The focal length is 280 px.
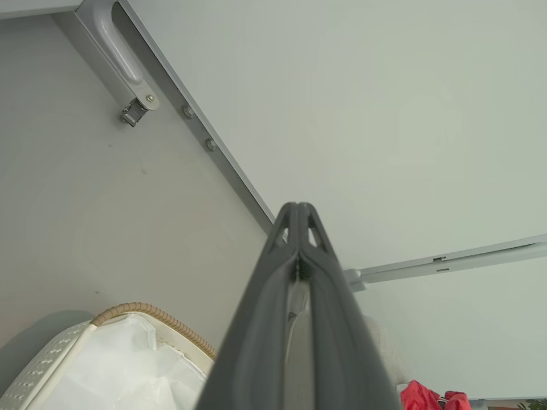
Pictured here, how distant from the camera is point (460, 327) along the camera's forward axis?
92.1cm

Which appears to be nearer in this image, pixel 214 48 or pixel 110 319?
pixel 110 319

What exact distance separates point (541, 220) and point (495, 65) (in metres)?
0.409

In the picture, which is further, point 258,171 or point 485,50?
point 258,171

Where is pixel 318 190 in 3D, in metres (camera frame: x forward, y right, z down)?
(0.708, 0.114, -0.038)

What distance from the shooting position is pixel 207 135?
0.760 meters

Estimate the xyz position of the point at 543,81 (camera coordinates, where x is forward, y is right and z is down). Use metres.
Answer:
(0.439, 0.474, -0.217)

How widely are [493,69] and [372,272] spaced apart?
0.607 m

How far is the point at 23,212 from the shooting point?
15.31 inches

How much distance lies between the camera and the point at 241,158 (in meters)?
0.700

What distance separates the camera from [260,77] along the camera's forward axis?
564 mm

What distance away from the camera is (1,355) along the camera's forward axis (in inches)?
13.11

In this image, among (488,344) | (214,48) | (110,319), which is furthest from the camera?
(488,344)

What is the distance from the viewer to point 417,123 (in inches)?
21.46

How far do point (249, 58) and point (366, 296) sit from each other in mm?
802

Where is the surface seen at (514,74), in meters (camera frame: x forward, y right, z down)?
(0.446, 0.422, -0.230)

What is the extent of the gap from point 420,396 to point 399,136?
1.648 feet

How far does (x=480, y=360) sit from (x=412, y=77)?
3.676 feet

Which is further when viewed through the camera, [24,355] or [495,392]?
[495,392]

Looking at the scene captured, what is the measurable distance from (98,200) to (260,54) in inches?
15.55

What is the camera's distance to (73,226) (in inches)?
17.24

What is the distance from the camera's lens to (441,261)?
765 millimetres

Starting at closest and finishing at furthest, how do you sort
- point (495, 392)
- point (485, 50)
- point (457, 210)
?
1. point (485, 50)
2. point (457, 210)
3. point (495, 392)
